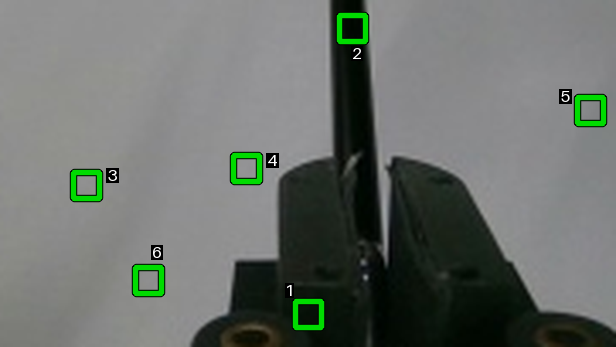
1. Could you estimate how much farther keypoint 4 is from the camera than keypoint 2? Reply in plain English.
by 9.0 cm
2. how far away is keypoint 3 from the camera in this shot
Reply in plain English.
Roughly 22.3 cm.
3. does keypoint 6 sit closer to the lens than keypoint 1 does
no
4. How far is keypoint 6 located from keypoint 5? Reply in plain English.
14.1 cm or so.
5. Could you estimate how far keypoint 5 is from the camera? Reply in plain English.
22.5 cm from the camera.
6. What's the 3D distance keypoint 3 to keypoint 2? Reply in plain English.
I get 12.1 cm.
